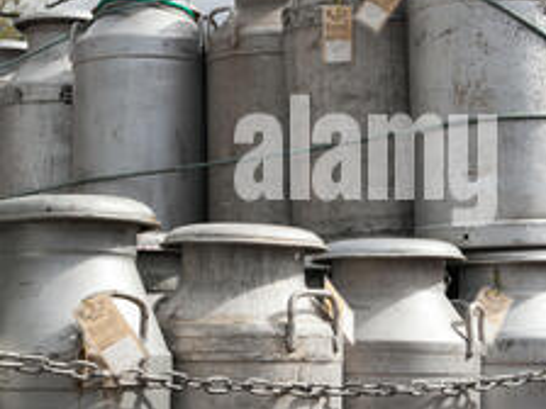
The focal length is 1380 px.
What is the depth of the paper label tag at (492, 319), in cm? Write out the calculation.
Edges: (506, 293), (484, 345)
True size ≈ 15.1 cm
Size in the image = √((506 - 484)² + (345 - 293)²) = 56 px
Distance = focal length · true size / size in the image = 1380 · 15.1 / 56 = 372.1 cm
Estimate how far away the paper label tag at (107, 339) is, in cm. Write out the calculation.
Edges: (111, 293), (111, 375)
True size ≈ 17.0 cm
Size in the image = 375 - 293 = 82 px
Distance = focal length · true size / size in the image = 1380 · 17.0 / 82 = 286.1 cm
